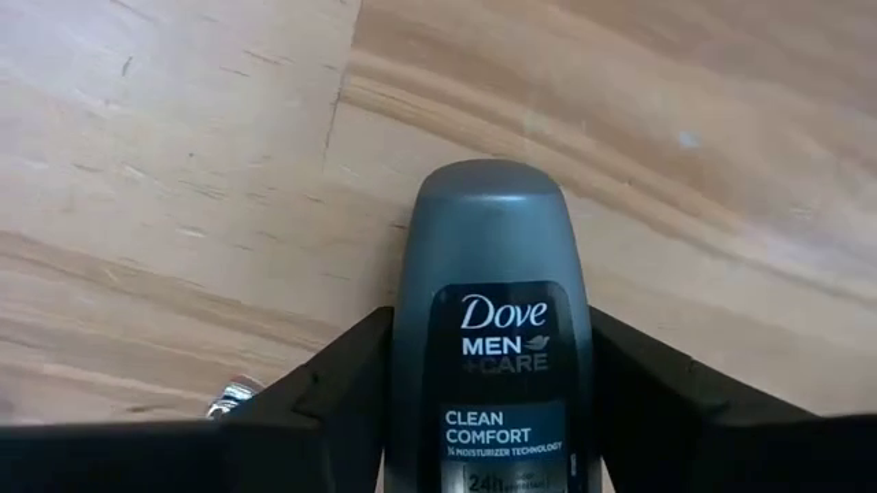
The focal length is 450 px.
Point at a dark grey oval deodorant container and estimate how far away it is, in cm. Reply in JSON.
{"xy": [491, 370], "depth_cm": 7.7}
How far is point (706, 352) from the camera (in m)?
0.118
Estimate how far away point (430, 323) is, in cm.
8.1
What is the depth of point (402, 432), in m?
0.081
